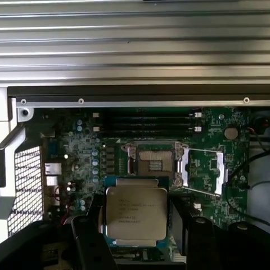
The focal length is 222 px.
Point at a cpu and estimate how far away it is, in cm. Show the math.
Location: (136, 216)
Opposite edges: (135, 245), (137, 178)
Span in pixels = √((137 - 135)² + (245 - 178)²) = 67 px
Actual span ≈ 4.2 cm
Depth = focal length × actual span / span in pixels = 222 × 4.2 / 67 = 13.9 cm
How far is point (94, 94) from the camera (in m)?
0.19
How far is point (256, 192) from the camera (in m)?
0.35
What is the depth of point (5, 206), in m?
0.20
